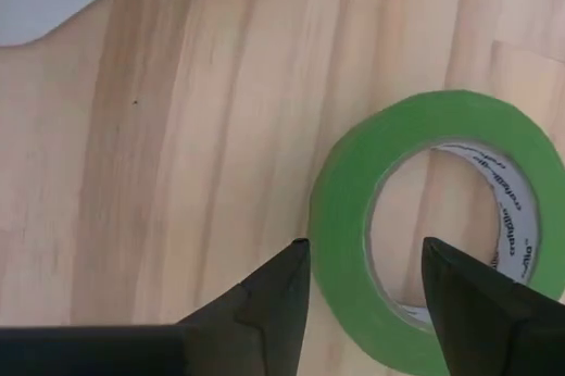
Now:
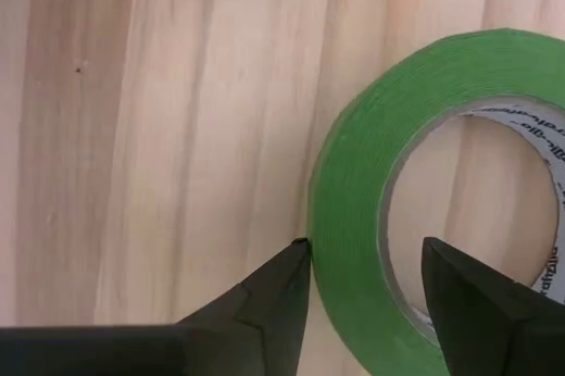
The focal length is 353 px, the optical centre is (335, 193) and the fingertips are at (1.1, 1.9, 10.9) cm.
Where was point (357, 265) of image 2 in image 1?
[348, 258]
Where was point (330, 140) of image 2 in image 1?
[331, 164]
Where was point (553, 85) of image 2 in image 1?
[492, 134]
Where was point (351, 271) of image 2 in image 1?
[344, 262]
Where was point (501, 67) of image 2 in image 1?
[456, 120]
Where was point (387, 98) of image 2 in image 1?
[375, 134]
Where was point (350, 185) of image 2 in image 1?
[344, 197]
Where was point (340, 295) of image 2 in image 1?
[335, 284]
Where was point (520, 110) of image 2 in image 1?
[472, 147]
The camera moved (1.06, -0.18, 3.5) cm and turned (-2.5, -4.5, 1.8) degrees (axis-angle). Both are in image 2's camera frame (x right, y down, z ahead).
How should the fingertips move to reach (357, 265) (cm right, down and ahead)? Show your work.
Match in image 1: (348, 258)
Lens distortion: small
Corrected for the turn = (348, 258) rotated by (2.5, 4.5, -1.8) degrees = (378, 242)
Shift in y = 242 − 265 = -23 px
Pixels from centre = 242 − 193 = 49 px
Depth = (focal length × move down − pixels from centre × move ahead) / shift = (353 × (-0.18) − 49 × 3.5) / (-23) = (-63.54 − 171.5) / (-23) = -235.04 / (-23) = 10.2 cm
Right of the camera = (x − centre x) × depth / focal length = (357 − 335) × 10.2 / 353 = 0.6 cm
Down from the camera = (y − centre y) × depth / focal length = (265 − 193) × 10.2 / 353 = 2.1 cm
Offset = (right, down, depth) − fingertips = (0.6, 2.1, 10.2) − (1.1, 1.9, 10.9) = (-0.5, 0.2, -0.7) cm
Between the fingers? yes
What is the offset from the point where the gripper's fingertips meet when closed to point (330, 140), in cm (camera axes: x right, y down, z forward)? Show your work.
Match in image 1: (331, 164)
Lens distortion: small
Corrected for the turn = (331, 164) rotated by (2.5, 4.5, -1.8) degrees = (358, 148)
Shift in x = 358 − 330 = 28 px
Pixels from centre = 358 − 335 = 23 px
Depth = (focal length × move right − pixels from centre × move ahead) / shift = (353 × 1.06 − 23 × 3.5) / 28 = (374.18 − 80.5) / 28 = 293.68 / 28 = 10.5 cm
Right of the camera = (x − centre x) × depth / focal length = (330 − 335) × 10.5 / 353 = -0.1 cm
Down from the camera = (y − centre y) × depth / focal length = (140 − 193) × 10.5 / 353 = -1.6 cm
Offset = (right, down, depth) − fingertips = (-0.1, -1.6, 10.5) − (1.1, 1.9, 10.9) = (-1.2, -3.5, -0.4) cm
Between the fingers? no
